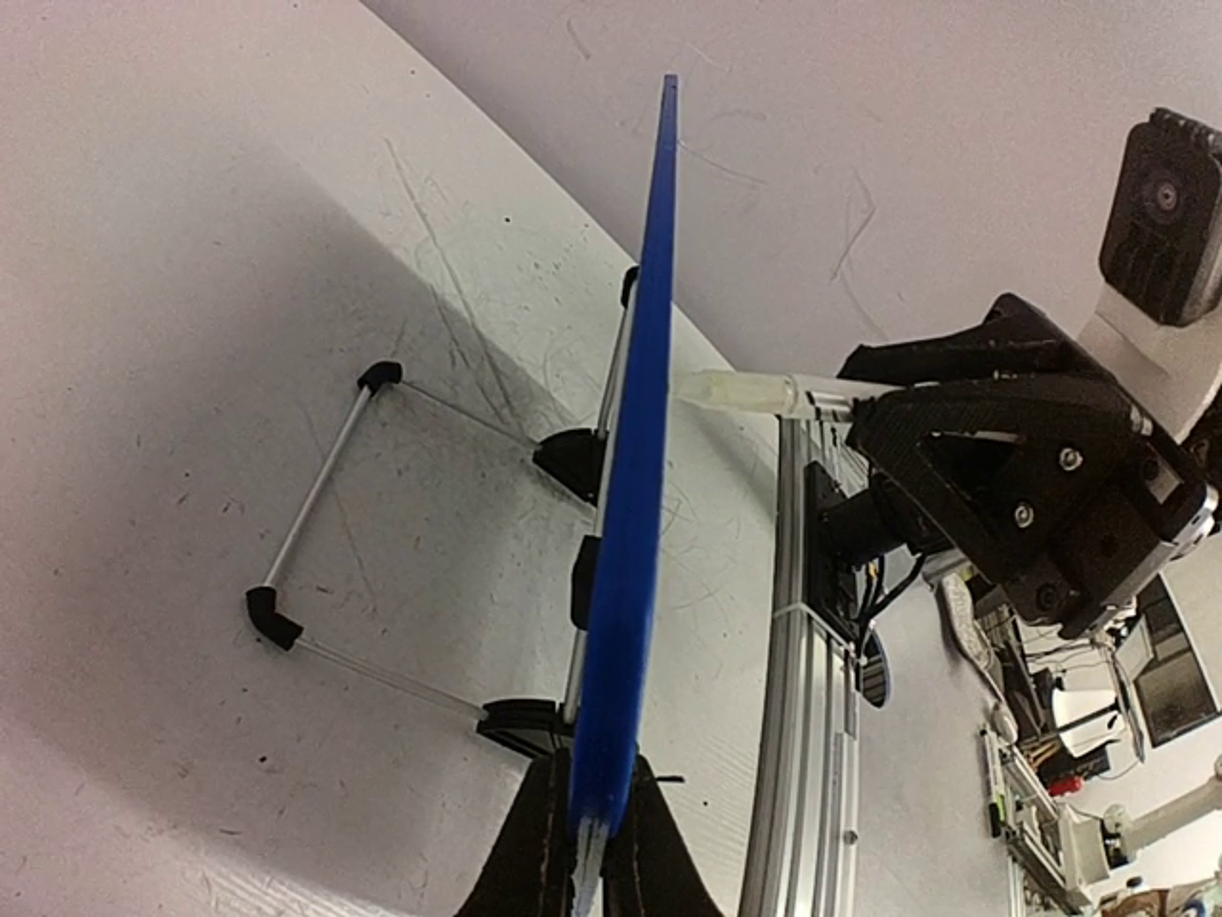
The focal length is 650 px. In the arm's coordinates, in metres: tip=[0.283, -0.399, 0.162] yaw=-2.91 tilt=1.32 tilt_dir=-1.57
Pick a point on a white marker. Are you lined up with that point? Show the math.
White marker: pixel (787, 396)
Going straight down, the gripper lands at: (286, 840)
Offset right in the image ≈ 0.019 m
Offset up in the image ≈ 0.073 m
Image right, in the arm's axes = (cos(yaw), sin(yaw)) = (cos(-2.91), sin(-2.91)) = (-0.973, -0.230)
Image up, in the arm's axes = (-sin(yaw), cos(yaw)) = (0.230, -0.973)
Move = offset right × image right + offset up × image up = 0.019 × (-0.973, -0.230) + 0.073 × (0.230, -0.973) = (-0.002, -0.075) m
Goal = tip + move = (0.283, -0.399) + (-0.002, -0.075) = (0.281, -0.474) m
Length of the move = √((-0.002)² + (-0.075)²) = 0.075 m
Lined up (within 0.02 m)? 0.075 ≥ 0.02, so no
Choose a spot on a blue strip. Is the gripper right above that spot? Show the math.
Blue strip: pixel (625, 581)
Going straight down, the gripper lands at: (286, 840)
Offset right in the image ≈ -0.034 m (as if seen from straight overhead; perspective puts the point's pixel right of the landing spot)
Offset up in the image ≈ 0.003 m
Image right, in the arm's axes = (cos(yaw), sin(yaw)) = (cos(-2.91), sin(-2.91)) = (-0.973, -0.230)
Image up, in the arm's axes = (-sin(yaw), cos(yaw)) = (0.230, -0.973)
Move = offset right × image right + offset up × image up = -0.034 × (-0.973, -0.230) + 0.003 × (0.230, -0.973) = (0.034, 0.005) m
Goal = tip + move = (0.283, -0.399) + (0.034, 0.005) = (0.317, -0.394) m
Length of the move = √(0.034² + 0.005²) = 0.034 m
Lined up (within 0.02 m)? 0.034 ≥ 0.02, so no
